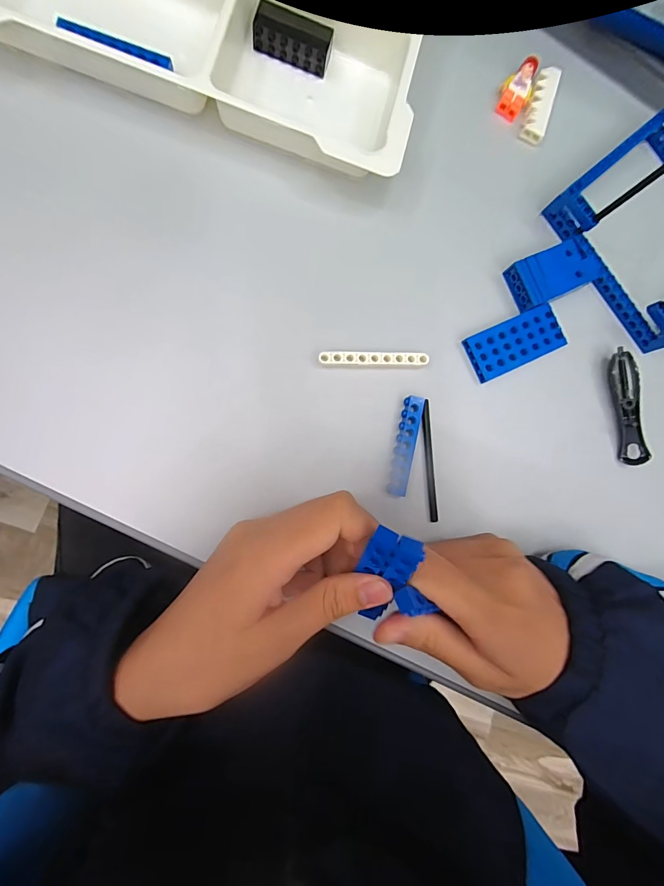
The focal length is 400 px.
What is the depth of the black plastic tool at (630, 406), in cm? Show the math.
Edges: (618, 347), (635, 466)
Real size across the view ~ 8.4 cm
Size in the image = sqrt((635 - 618)**2 + (466 - 347)**2) = 120 px
Depth = focal length * real size / size in the image = 400 * 8.4 / 120 = 28.0 cm
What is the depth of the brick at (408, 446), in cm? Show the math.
Edges: (415, 396), (393, 497)
Real size across the view ~ 6.5 cm
Size in the image = sqrt((415 - 393)**2 + (497 - 396)**2) = 103 px
Depth = focal length * real size / size in the image = 400 * 6.5 / 103 = 25.2 cm
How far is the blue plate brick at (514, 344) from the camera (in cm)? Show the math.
Edges: (469, 363), (558, 323)
Real size across the view ~ 6.6 cm
Size in the image = sqrt((558 - 469)**2 + (363 - 323)**2) = 98 px
Depth = focal length * real size / size in the image = 400 * 6.6 / 98 = 26.9 cm
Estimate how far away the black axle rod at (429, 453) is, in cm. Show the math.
Edges: (424, 401), (434, 523)
Real size across the view ~ 7.9 cm
Size in the image = sqrt((434 - 424)**2 + (523 - 401)**2) = 122 px
Depth = focal length * real size / size in the image = 400 * 7.9 / 122 = 25.9 cm
